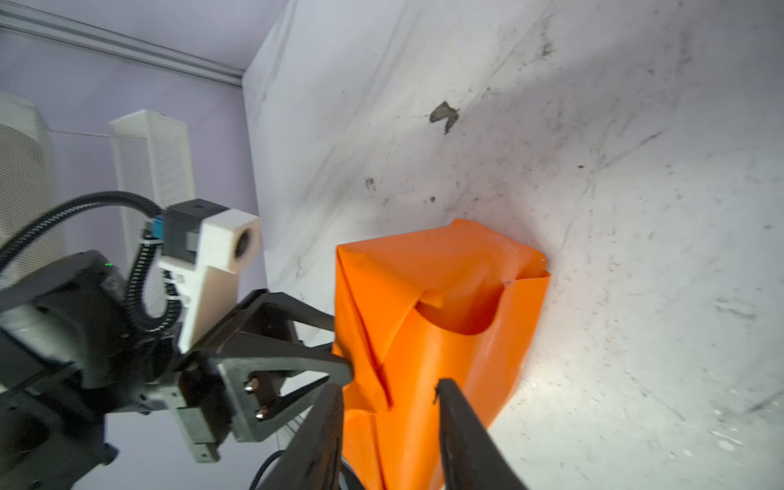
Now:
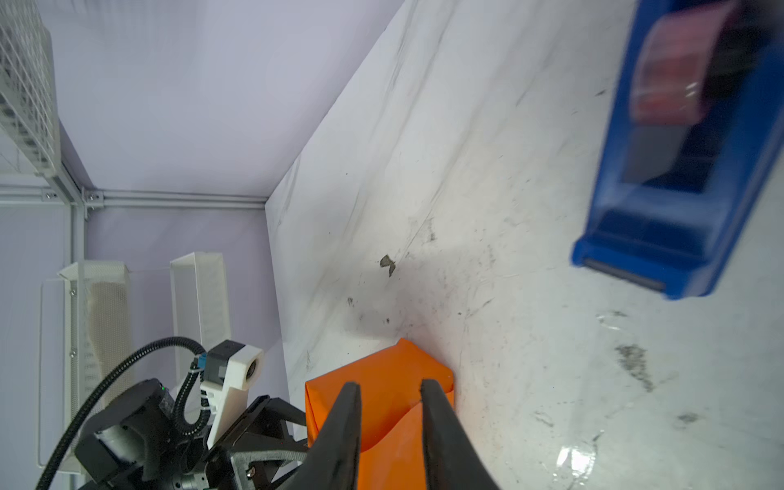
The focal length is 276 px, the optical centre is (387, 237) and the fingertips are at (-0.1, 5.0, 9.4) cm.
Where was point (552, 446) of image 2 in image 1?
[742, 346]
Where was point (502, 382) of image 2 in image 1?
[650, 260]
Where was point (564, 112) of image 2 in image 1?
out of view
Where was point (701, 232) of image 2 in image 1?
out of view
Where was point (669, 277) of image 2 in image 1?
out of view
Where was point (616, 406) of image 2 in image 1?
out of view
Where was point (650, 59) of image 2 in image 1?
out of view
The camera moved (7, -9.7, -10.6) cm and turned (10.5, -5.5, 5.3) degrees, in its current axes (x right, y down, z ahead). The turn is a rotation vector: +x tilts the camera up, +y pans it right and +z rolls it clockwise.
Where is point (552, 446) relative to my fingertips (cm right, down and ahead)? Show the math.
In image 1: (742, 346)
Lens distortion: small
Corrected for the turn = (742, 346) rotated by (-10.5, 5.5, -5.3) degrees = (878, 388)
Shift in x = 878 - 552 = 326 px
Pixels from centre = 878 - 387 = 491 px
Depth = (focal length × move right - pixels from centre × move ahead) / shift = (276 × 7 - 491 × (-10.6)) / 326 = (1932 - (-5204.6)) / 326 = 7136.6 / 326 = 21.9 cm
Right of the camera ≈ 13.1 cm
Down from the camera ≈ 15.6 cm
From the fingertips = (right, down, depth) - fingertips = (13.1, 15.6, 21.9) - (-0.1, 5.0, 9.4) = (13.2, 10.6, 12.5) cm
If I closed now, would that point be between the fingertips? no
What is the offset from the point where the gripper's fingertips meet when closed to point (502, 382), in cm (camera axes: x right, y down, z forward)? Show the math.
In image 1: (650, 260)
Lens distortion: small
Corrected for the turn = (650, 260) rotated by (-10.5, 5.5, -5.3) degrees = (718, 288)
Shift in x = 718 - 502 = 216 px
Pixels from centre = 718 - 387 = 331 px
Depth = (focal length × move right - pixels from centre × move ahead) / shift = (276 × 7 - 331 × (-10.6)) / 216 = (1932 - (-3508.6)) / 216 = 5440.6 / 216 = 25.2 cm
Right of the camera ≈ 10.5 cm
Down from the camera ≈ 12.4 cm
From the fingertips = (right, down, depth) - fingertips = (10.5, 12.4, 25.2) - (-0.1, 5.0, 9.4) = (10.6, 7.4, 15.8) cm
If I closed now, would that point be between the fingertips? no
